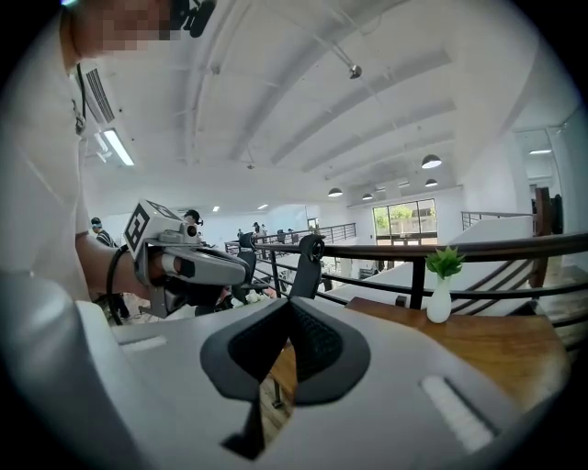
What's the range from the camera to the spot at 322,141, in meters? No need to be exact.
roughly 3.95 meters
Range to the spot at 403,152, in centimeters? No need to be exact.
roughly 379 centimeters
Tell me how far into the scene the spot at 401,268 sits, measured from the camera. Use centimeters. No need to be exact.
roughly 176 centimeters
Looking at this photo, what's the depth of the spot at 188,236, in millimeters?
roughly 196 millimeters
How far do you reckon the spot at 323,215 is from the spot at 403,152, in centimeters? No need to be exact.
roughly 435 centimeters
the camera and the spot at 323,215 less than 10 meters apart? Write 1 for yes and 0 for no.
1
